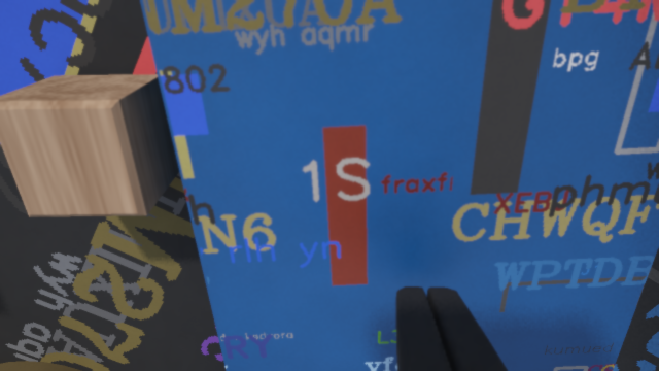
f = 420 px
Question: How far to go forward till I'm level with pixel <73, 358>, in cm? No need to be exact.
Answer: 3 cm

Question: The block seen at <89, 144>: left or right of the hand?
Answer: left

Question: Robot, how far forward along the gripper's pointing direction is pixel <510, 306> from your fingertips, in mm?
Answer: 6 mm

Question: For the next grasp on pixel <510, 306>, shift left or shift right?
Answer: right

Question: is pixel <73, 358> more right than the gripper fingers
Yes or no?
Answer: no

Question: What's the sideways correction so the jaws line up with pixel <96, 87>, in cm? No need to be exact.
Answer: left 8 cm

